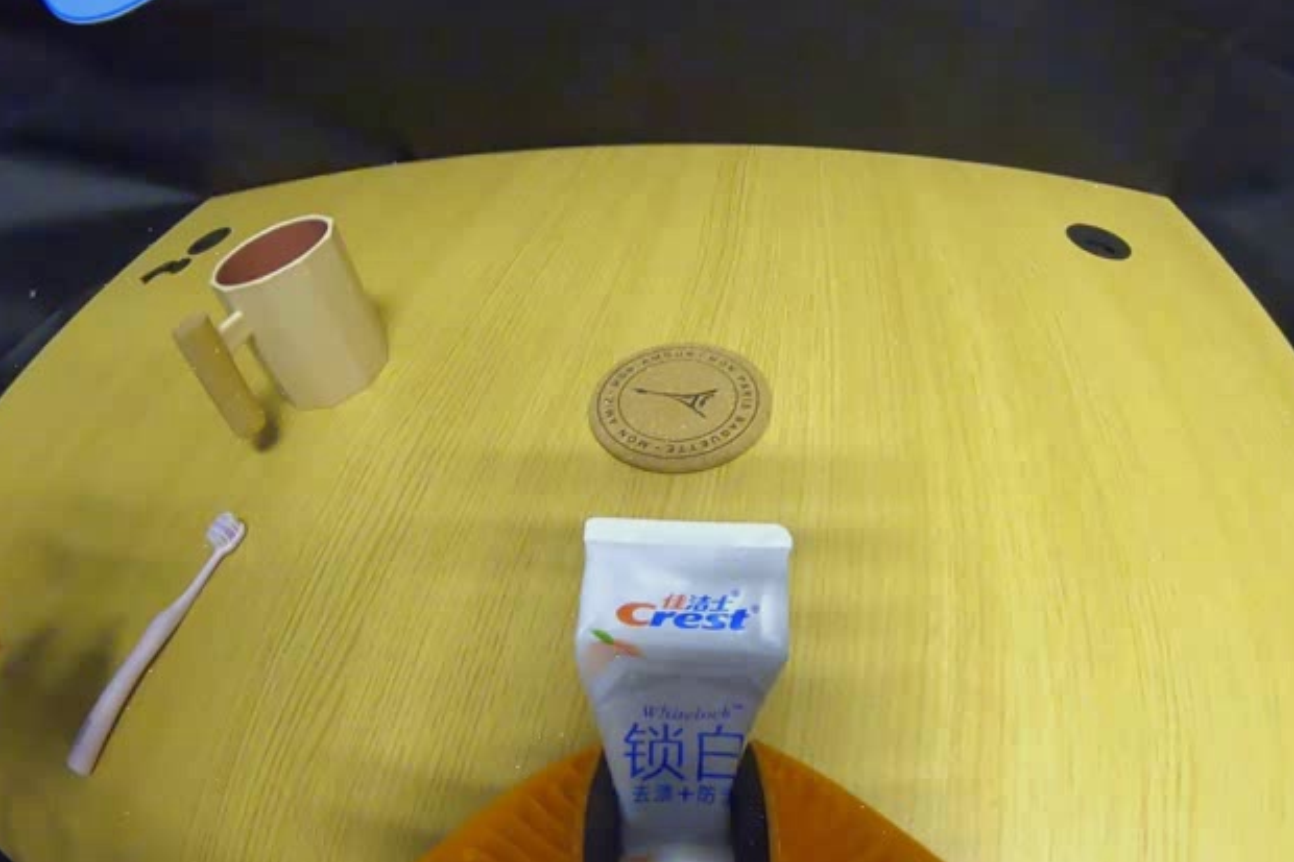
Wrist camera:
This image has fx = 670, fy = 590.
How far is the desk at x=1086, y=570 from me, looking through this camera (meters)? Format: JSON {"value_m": 0.259}
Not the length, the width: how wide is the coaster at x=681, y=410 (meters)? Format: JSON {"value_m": 0.092}
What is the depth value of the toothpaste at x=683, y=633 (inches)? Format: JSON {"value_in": 4.7}
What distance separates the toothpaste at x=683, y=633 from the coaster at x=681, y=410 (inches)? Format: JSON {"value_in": 9.4}
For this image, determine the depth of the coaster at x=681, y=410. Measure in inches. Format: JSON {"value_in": 13.7}
